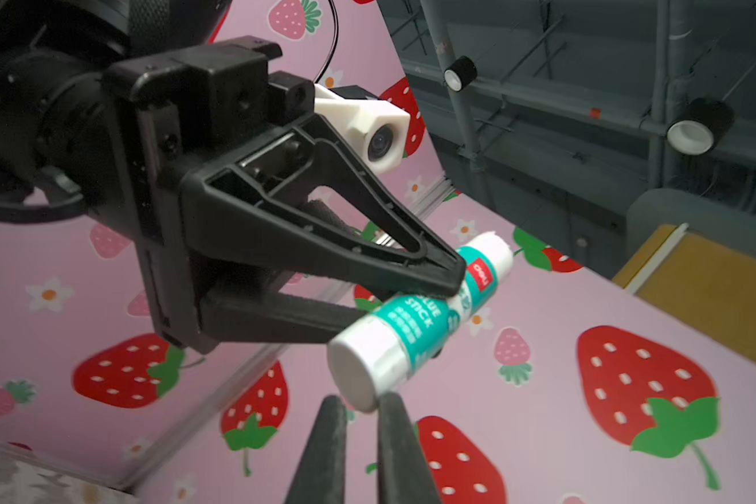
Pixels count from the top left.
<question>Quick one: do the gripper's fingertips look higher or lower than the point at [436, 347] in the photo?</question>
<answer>lower</answer>
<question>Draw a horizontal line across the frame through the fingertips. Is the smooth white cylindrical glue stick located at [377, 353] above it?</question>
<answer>yes</answer>
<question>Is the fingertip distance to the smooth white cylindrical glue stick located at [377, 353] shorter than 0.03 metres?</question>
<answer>yes</answer>
